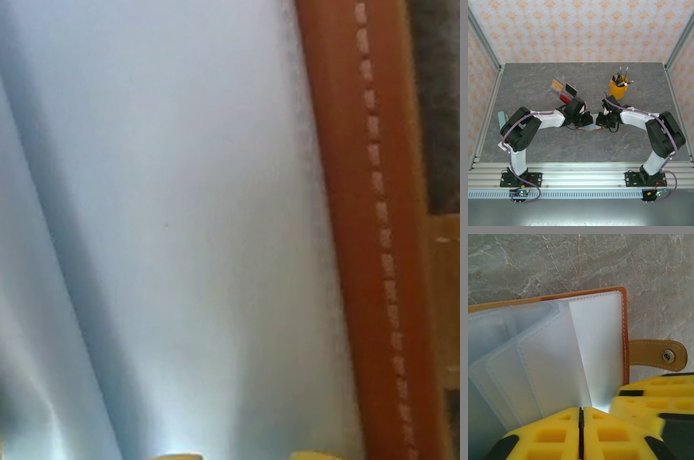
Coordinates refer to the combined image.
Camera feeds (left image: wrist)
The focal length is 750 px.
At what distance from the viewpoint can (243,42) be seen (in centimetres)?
8.2

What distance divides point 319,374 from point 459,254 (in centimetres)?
2.2

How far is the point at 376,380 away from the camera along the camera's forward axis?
88 millimetres

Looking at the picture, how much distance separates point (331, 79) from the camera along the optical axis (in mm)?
80

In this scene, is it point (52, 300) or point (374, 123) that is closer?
point (374, 123)

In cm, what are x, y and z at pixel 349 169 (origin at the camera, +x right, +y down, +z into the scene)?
(1.3, -0.7, 8.2)

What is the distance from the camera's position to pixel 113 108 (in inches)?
3.63

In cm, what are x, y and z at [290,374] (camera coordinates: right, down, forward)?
(0.8, 1.8, 9.3)

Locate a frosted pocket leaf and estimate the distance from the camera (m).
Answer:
(180,174), 0.091 m

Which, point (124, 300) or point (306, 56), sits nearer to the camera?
point (306, 56)

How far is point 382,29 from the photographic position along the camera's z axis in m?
0.08

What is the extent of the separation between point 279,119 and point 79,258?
3.7cm

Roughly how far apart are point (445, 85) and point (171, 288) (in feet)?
0.14

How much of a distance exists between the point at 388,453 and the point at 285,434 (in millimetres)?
14

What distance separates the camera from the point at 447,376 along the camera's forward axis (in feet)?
0.30

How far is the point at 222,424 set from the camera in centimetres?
10.1

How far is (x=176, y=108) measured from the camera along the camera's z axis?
0.09 m
